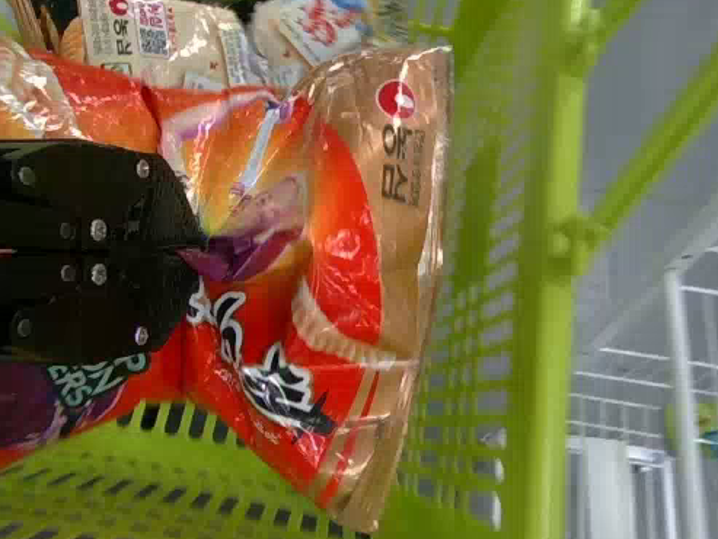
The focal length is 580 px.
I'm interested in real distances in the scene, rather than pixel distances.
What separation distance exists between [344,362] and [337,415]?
0.018 metres

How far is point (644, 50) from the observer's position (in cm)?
149.7

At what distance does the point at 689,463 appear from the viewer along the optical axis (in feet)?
1.103

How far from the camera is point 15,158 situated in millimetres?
119

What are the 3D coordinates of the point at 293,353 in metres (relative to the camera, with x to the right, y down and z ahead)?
(-0.020, 0.025, 0.176)

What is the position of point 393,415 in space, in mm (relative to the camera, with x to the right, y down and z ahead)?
(11, 45, 180)

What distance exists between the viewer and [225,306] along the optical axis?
7.05 inches

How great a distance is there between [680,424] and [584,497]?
1.053 ft

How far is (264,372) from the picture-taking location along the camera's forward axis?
17.8cm

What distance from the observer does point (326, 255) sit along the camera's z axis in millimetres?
165

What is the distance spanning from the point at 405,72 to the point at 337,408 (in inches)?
4.13

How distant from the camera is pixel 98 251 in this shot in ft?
0.462

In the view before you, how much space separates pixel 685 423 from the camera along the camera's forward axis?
0.348m

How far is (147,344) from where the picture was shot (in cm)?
15.9

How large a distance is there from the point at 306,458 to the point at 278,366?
0.032 meters

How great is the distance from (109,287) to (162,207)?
2.9 centimetres

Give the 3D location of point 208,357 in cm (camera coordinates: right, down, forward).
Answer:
(-4.8, 2.8, 18.9)

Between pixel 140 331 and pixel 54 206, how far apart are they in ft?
0.139
